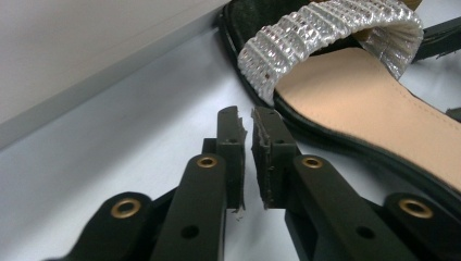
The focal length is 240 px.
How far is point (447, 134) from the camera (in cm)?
11.3
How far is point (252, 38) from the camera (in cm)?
12.2
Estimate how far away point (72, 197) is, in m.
0.097
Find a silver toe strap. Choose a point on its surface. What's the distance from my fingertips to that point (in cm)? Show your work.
Where the fingertips would meet: pixel (251, 134), depth ≈ 11.2 cm
Silver toe strap: pixel (327, 37), depth ≈ 10.8 cm
Forward = object depth - fingertip depth = 10.8 - 11.2 = -0.4 cm
Right of the fingertips ≈ 3.5 cm
Down from the fingertips ≈ -4.5 cm
Total distance = √(forward² + right² + down²) = √((-0.4)² + 3.5² + (-4.5)²) = 5.7 cm
